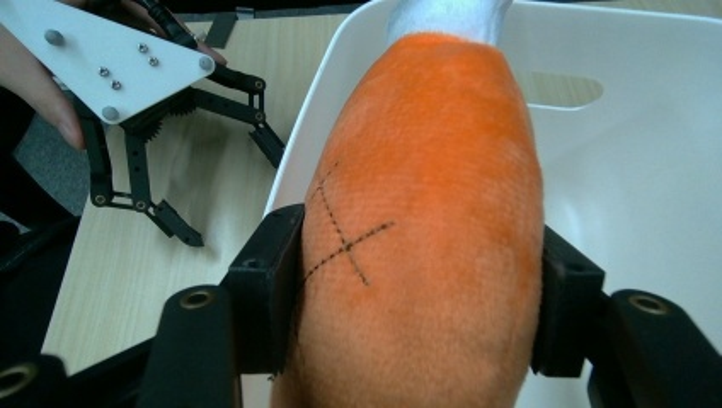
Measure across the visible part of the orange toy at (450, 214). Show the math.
True span: about 5.0 cm
Edge pixels: (309, 189), (542, 231)
Span in the image = sqrt((542 - 309)^2 + (231 - 189)^2) = 237 px
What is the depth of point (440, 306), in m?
0.062
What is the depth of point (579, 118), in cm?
21.8
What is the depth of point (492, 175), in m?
0.068
